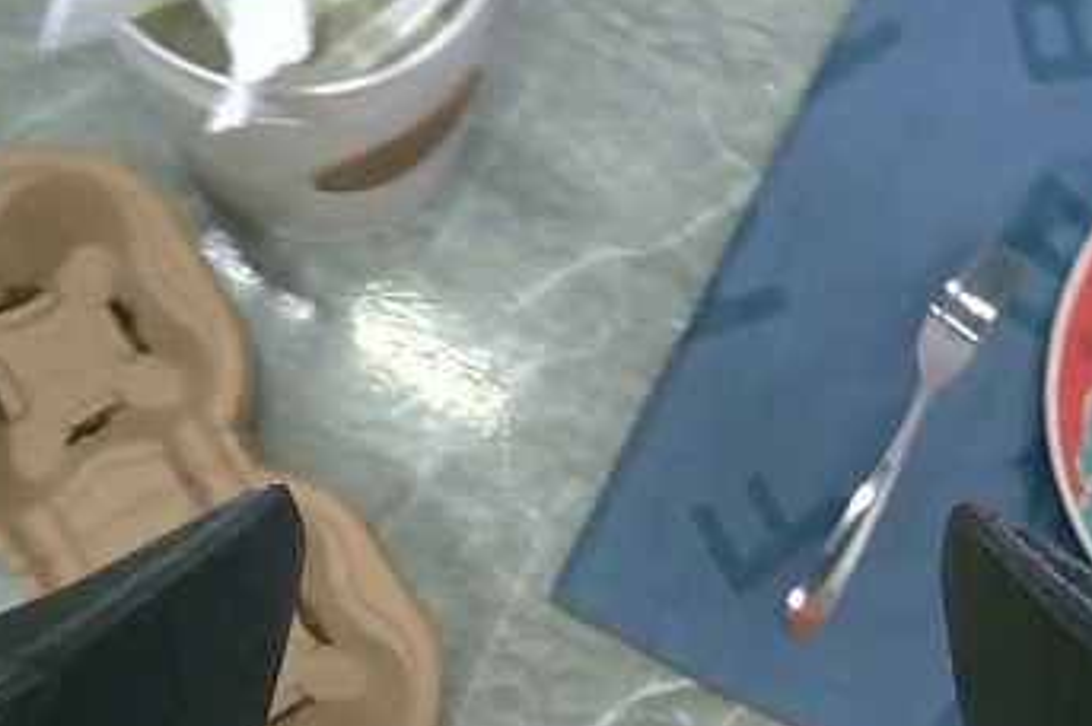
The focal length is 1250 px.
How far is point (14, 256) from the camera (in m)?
0.369
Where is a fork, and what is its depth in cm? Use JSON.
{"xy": [972, 297], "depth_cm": 48.2}
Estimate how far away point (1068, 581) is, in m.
0.115
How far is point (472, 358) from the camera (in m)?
0.444
